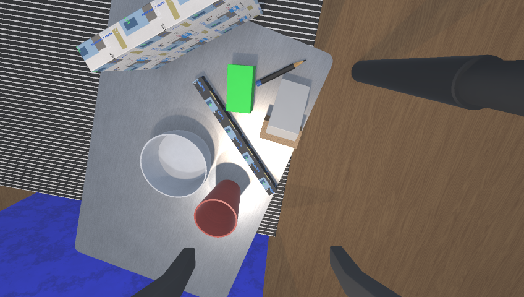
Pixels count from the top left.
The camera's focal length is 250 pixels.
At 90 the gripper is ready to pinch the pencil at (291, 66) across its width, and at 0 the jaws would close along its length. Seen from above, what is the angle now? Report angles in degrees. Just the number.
25
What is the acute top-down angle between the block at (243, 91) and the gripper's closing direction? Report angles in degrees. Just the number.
85
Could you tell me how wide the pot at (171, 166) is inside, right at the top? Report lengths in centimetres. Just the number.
13
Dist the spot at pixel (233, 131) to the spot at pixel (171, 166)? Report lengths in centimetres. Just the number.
17
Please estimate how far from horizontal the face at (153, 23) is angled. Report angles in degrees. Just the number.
0
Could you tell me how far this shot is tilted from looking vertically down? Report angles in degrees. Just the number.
19
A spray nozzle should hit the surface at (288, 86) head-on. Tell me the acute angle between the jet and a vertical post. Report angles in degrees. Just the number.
41
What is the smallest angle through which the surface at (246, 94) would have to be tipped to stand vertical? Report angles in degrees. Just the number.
90
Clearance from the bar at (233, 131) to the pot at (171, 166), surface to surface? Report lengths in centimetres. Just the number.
5
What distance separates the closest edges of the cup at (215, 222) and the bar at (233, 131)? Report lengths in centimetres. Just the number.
5
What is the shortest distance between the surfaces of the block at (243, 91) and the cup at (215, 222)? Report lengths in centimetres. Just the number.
15
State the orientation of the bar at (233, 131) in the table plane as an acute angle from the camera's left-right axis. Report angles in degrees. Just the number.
58
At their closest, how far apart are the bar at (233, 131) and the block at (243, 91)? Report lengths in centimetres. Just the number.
1
